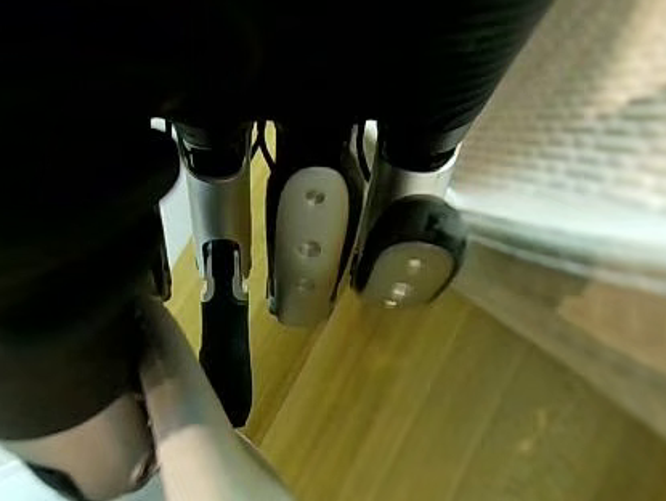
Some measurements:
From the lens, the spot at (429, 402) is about 0.152 metres away.
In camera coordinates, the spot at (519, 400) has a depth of 0.140 metres.
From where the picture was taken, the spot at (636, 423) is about 0.129 metres away.
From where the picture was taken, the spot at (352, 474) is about 0.157 metres away.
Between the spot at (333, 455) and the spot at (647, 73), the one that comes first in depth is the spot at (647, 73).
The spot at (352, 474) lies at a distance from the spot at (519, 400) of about 0.057 metres.
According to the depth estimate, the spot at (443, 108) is 0.079 metres from the camera.
